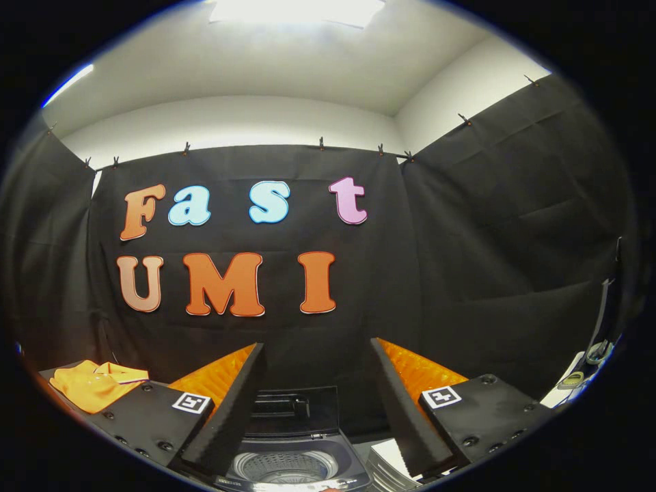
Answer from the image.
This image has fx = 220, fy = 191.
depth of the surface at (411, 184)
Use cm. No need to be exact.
131 cm
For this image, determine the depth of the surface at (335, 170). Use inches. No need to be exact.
47 in
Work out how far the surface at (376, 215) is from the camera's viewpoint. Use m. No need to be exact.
1.15 m
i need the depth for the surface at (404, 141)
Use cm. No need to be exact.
221 cm
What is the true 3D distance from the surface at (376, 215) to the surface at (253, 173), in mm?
695 mm
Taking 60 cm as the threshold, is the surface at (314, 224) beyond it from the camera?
yep
